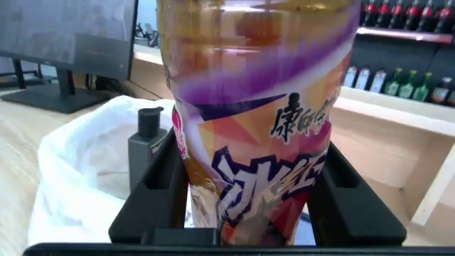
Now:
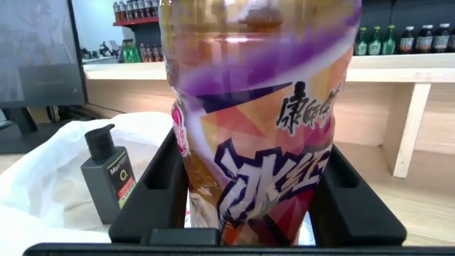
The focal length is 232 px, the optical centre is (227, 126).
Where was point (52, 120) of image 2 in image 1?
[88, 87]
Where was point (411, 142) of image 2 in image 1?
[439, 193]
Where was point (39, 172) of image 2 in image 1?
[87, 134]
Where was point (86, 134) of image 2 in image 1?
[139, 111]
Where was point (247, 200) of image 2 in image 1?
moved
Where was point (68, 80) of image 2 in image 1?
[117, 55]
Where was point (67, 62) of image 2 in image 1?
[121, 38]
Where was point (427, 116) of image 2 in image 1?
out of view
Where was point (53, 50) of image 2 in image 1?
[112, 24]
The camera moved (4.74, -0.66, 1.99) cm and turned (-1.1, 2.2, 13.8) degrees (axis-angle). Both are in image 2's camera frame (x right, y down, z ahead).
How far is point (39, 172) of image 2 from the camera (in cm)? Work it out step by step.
Match in image 1: (87, 134)
Lens distortion: small
With the camera's turn undone = (87, 134) rotated by (1.1, -2.2, -13.8) degrees = (81, 165)
Shift in x = 81 - 39 = 42 px
Pixels from centre = 81 - 227 = -146 px
Depth = (focal length * move right - pixels from centre * move ahead) / shift = (232 * 4.74 - (-146) * 1.99) / 42 = (1099.68 - (-290.54)) / 42 = 1390.22 / 42 = 33.1 cm
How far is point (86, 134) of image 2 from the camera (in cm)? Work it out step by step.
Match in image 1: (139, 111)
Lens distortion: small
With the camera's turn undone = (139, 111) rotated by (1.1, -2.2, -13.8) degrees = (127, 129)
Shift in x = 127 - 86 = 41 px
Pixels from centre = 127 - 227 = -100 px
Depth = (focal length * move right - pixels from centre * move ahead) / shift = (232 * 4.74 - (-100) * 1.99) / 41 = (1099.68 - (-199)) / 41 = 1298.68 / 41 = 31.7 cm
